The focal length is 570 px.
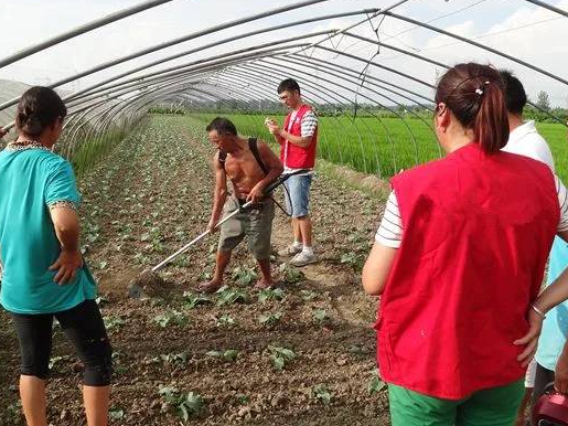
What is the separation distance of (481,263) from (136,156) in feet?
60.1

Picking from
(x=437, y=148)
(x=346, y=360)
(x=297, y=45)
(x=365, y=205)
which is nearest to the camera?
(x=346, y=360)

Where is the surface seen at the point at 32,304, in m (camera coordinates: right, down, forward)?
(-1.19, 0.43, 2.74)

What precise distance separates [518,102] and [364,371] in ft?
7.18

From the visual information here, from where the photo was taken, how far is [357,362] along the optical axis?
415cm

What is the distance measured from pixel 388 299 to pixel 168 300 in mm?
4069

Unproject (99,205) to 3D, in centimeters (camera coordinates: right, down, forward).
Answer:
(-319, -12, 1002)

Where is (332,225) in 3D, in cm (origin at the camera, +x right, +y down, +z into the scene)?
(71, 19, 840)

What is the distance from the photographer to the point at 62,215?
260cm

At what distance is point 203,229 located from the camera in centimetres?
846

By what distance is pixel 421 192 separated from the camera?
1.50 meters

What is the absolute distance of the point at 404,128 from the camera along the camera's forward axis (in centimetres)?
2354

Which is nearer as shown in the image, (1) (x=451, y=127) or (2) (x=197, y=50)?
(1) (x=451, y=127)

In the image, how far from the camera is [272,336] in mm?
4621

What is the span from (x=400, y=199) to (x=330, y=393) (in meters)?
2.48

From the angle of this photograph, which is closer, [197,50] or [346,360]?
[346,360]

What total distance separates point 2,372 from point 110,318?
3.30ft

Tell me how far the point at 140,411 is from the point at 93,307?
941 millimetres

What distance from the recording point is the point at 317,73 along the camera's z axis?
11796 millimetres

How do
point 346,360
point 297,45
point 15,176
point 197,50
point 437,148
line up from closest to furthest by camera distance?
point 15,176
point 346,360
point 197,50
point 297,45
point 437,148

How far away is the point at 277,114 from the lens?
126 feet

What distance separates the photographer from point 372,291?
167 cm

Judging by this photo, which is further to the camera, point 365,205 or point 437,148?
point 437,148
